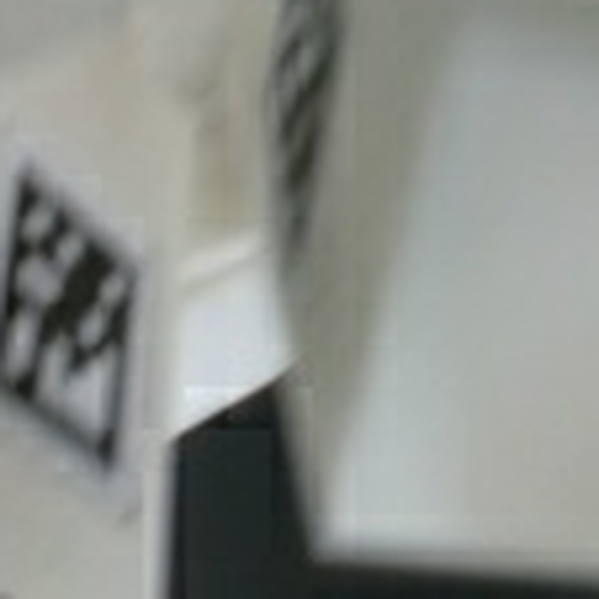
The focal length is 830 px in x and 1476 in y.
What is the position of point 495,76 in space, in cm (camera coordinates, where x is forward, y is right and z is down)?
(6.0, 1.4, -0.9)

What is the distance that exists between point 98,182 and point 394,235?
0.072m

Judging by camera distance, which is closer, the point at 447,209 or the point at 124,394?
the point at 447,209

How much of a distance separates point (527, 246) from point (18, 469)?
69 mm

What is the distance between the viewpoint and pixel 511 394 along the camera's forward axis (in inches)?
2.92

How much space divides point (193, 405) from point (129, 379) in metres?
0.053

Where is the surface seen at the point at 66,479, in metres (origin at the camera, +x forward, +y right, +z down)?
(0.112, -0.031, 0.013)

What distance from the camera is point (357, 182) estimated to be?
0.075 metres

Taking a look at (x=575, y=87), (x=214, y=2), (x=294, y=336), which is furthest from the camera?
(x=214, y=2)

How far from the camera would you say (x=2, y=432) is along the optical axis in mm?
107

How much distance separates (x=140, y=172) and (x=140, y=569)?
0.036m

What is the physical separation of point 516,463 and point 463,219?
0.064 ft

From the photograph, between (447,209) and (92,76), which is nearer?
(447,209)

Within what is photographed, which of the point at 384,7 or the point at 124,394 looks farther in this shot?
the point at 124,394

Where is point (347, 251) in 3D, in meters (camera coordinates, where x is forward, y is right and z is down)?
(0.076, 0.004, -0.002)

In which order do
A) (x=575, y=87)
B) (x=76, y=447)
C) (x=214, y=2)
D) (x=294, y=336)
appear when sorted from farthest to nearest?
1. (x=214, y=2)
2. (x=76, y=447)
3. (x=294, y=336)
4. (x=575, y=87)

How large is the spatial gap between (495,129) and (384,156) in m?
0.011

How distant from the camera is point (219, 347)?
0.172 meters

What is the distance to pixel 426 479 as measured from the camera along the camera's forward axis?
7.8 cm

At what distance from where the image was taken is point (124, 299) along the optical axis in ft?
0.416

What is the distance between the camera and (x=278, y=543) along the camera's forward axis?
0.843 ft

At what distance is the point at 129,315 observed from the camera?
127 mm

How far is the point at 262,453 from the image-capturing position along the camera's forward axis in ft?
0.777
